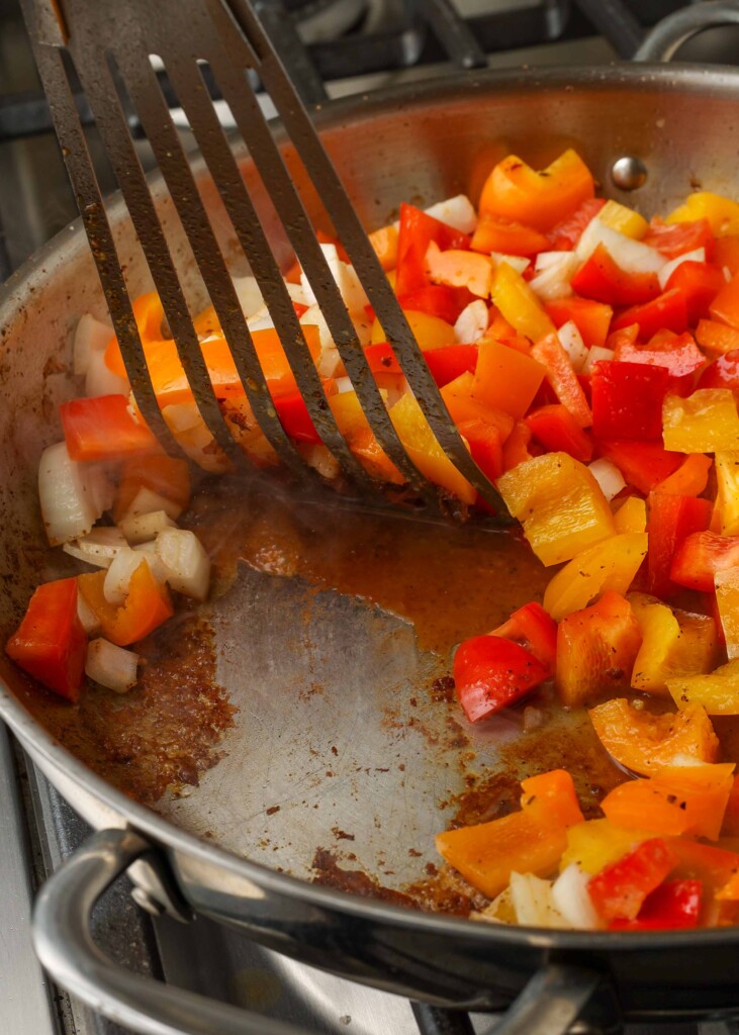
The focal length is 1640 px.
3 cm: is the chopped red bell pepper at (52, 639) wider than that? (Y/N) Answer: N.
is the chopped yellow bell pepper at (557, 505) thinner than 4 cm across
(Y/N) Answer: Y.
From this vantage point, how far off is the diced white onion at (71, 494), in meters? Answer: 0.376 m.
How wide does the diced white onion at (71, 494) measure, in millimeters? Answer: 18 mm.
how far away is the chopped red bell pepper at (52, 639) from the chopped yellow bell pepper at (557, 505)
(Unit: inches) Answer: 4.6 in.
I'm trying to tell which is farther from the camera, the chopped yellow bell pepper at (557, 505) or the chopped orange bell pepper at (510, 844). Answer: The chopped yellow bell pepper.
